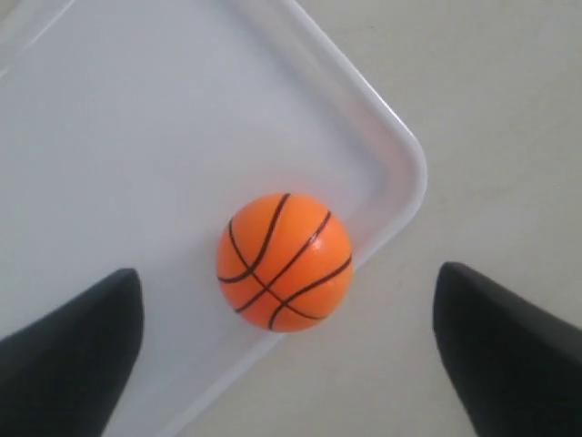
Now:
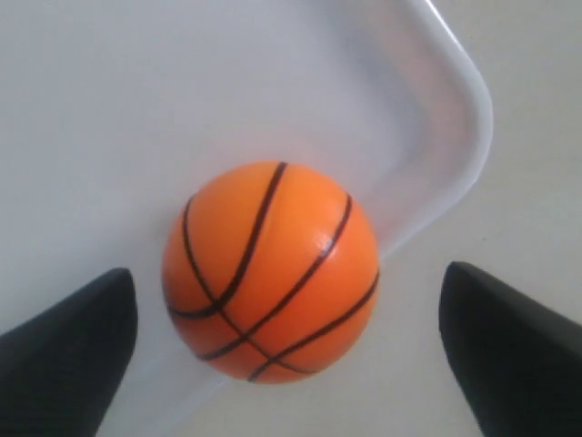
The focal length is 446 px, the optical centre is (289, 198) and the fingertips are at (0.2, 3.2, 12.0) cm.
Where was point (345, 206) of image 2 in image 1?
[326, 214]
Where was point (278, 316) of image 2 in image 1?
[286, 273]
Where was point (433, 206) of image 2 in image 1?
[394, 224]
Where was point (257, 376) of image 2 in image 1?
[274, 319]
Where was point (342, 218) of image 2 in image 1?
[324, 221]
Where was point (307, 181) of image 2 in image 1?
[302, 202]
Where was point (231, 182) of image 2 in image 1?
[256, 204]
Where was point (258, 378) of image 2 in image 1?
[275, 321]
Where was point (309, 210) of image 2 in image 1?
[304, 215]
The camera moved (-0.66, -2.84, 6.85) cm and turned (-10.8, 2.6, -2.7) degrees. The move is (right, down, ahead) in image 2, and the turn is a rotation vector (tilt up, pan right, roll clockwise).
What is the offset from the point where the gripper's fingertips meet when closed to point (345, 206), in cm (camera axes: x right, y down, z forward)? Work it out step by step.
Same point in image 1: (326, 214)
Lens distortion: small
Without the rotation = (326, 214) rotated by (10.8, -2.6, 2.7) degrees = (307, 131)
Shift in y = 131 - 206 = -75 px
Pixels from centre = 131 - 198 = -67 px
Depth = (focal length × move down - pixels from centre × move ahead) / shift = (446 × (-2.84) - (-67) × 6.85) / (-75) = (-1266.64 - (-458.95)) / (-75) = -807.69 / (-75) = 10.8 cm
Right of the camera = (x - centre x) × depth / focal length = (345 - 289) × 10.8 / 446 = 1.4 cm
Down from the camera = (y - centre y) × depth / focal length = (206 - 198) × 10.8 / 446 = 0.2 cm
Offset = (right, down, depth) - fingertips = (1.4, 0.2, 10.8) - (0.2, 3.2, 12.0) = (1.2, -3.0, -1.2) cm
Between the fingers? no
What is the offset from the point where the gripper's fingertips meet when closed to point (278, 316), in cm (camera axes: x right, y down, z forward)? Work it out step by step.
Same point in image 1: (286, 273)
Lens distortion: small
Without the rotation = (286, 273) rotated by (10.8, -2.6, 2.7) degrees = (264, 188)
Shift in y = 188 - 316 = -128 px
Pixels from centre = 188 - 198 = -10 px
Depth = (focal length × move down - pixels from centre × move ahead) / shift = (446 × (-2.84) - (-10) × 6.85) / (-128) = (-1266.64 - (-68.5)) / (-128) = -1198.14 / (-128) = 9.4 cm
Right of the camera = (x - centre x) × depth / focal length = (278 - 289) × 9.4 / 446 = -0.2 cm
Down from the camera = (y - centre y) × depth / focal length = (316 - 198) × 9.4 / 446 = 2.5 cm
Offset = (right, down, depth) - fingertips = (-0.2, 2.5, 9.4) - (0.2, 3.2, 12.0) = (-0.4, -0.7, -2.6) cm
Between the fingers? maybe
